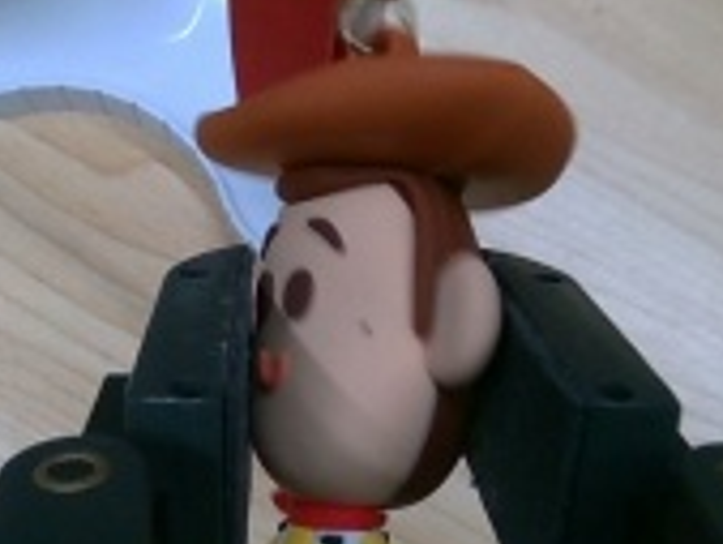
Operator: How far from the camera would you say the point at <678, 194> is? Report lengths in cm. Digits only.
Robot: 26.3
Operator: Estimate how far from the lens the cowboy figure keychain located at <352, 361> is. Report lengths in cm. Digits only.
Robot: 9.6
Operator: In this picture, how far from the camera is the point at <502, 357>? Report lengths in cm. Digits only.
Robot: 9.6
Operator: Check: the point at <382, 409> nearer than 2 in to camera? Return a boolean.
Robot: False
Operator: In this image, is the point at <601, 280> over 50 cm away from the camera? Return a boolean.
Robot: False
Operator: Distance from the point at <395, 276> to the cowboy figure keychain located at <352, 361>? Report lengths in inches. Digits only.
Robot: 0.4
